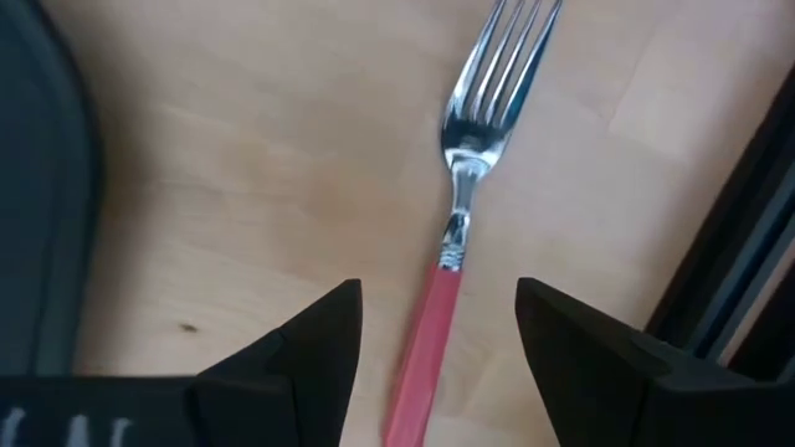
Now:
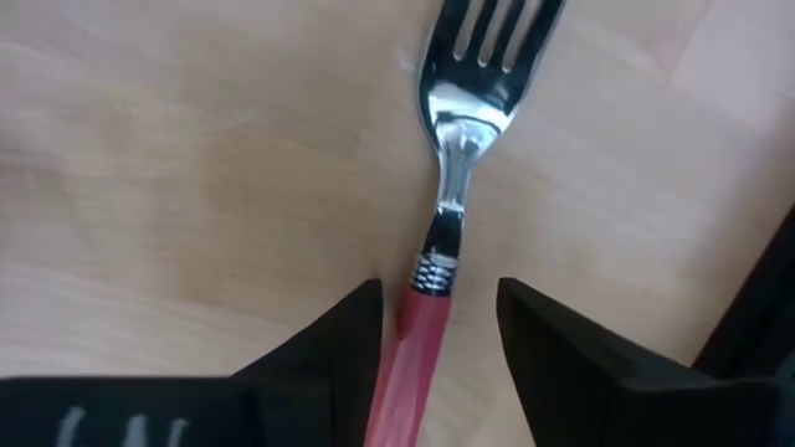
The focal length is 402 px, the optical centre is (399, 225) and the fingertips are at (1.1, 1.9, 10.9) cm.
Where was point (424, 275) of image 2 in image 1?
[443, 257]
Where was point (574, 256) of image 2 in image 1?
[550, 246]
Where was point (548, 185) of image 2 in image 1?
[527, 198]
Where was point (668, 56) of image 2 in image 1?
[606, 111]
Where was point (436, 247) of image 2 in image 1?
[450, 238]
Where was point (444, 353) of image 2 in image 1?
[456, 317]
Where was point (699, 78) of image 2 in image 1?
[629, 125]
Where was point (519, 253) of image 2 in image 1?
[513, 245]
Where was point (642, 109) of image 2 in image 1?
[590, 147]
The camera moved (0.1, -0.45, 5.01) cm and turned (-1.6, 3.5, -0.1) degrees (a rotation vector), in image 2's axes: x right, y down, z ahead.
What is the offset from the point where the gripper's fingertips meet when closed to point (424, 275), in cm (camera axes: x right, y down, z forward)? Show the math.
Same point in image 1: (443, 257)
Lens distortion: small
With the camera's turn undone = (443, 257) rotated by (1.6, -3.5, 0.1) degrees = (418, 246)
Parallax in y = 246 - 275 = -29 px
Pixels from centre = 246 - 225 = 21 px
Depth = (focal length * move down - pixels from centre * move ahead) / parallax = (402 * (-0.45) - 21 * 5.01) / (-29) = (-180.9 - 105.21) / (-29) = -286.11 / (-29) = 9.9 cm
Right of the camera = (x - centre x) * depth / focal length = (424 - 399) * 9.9 / 402 = 0.6 cm
Down from the camera = (y - centre y) * depth / focal length = (275 - 225) * 9.9 / 402 = 1.2 cm
From the fingertips = (right, down, depth) - fingertips = (0.6, 1.2, 9.9) - (1.1, 1.9, 10.9) = (-0.5, -0.7, -1.0) cm
Is that point where the fingertips would close? yes
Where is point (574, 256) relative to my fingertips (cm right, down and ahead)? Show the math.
Same point in image 1: (550, 246)
Lens distortion: small
With the camera's turn undone = (550, 246) rotated by (1.6, -3.5, 0.1) degrees = (522, 235)
Parallax in x = 522 - 574 = -52 px
Pixels from centre = 522 - 399 = 123 px
Depth = (focal length * move right - pixels from centre * move ahead) / parallax = (402 * 0.1 - 123 * 5.01) / (-52) = (40.2 - 616.23) / (-52) = -576.03 / (-52) = 11.1 cm
Right of the camera = (x - centre x) * depth / focal length = (574 - 399) * 11.1 / 402 = 4.8 cm
Down from the camera = (y - centre y) * depth / focal length = (256 - 225) * 11.1 / 402 = 0.9 cm
From the fingertips = (right, down, depth) - fingertips = (4.8, 0.9, 11.1) - (1.1, 1.9, 10.9) = (3.7, -1.0, 0.2) cm
Is that point where the fingertips would close? maybe
